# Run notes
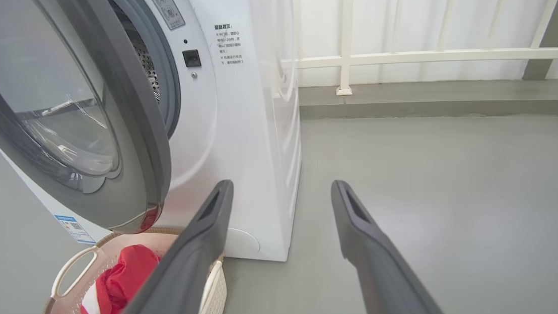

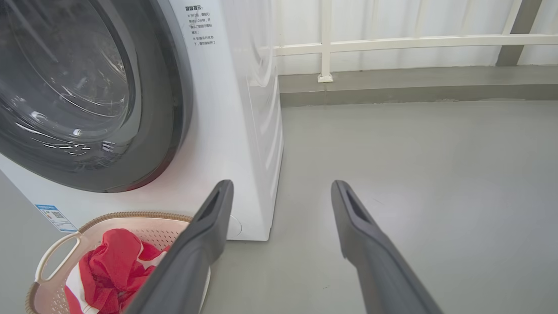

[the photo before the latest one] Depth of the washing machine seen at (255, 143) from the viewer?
386mm
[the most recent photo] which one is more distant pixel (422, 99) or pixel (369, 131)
pixel (422, 99)
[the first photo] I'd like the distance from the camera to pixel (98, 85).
207mm
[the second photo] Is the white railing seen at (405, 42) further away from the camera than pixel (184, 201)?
yes
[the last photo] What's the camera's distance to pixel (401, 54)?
1283mm
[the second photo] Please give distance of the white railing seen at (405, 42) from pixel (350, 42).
252mm
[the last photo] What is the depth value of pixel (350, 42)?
1146mm
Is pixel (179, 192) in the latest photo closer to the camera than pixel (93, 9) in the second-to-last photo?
no
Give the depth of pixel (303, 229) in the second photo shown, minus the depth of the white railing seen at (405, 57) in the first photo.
-488mm
